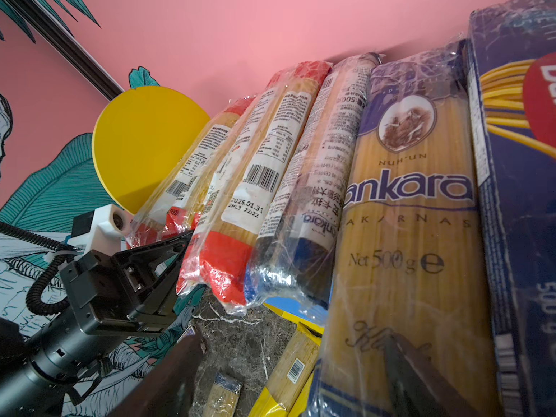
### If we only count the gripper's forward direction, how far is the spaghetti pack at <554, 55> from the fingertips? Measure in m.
approximately 0.083 meters

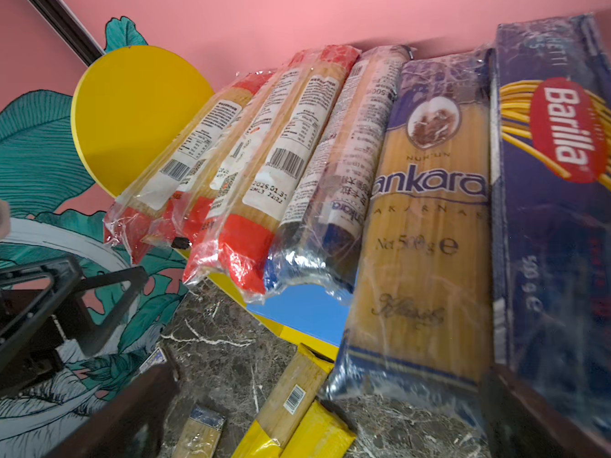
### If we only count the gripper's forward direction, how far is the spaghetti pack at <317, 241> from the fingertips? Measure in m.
approximately 0.099 meters

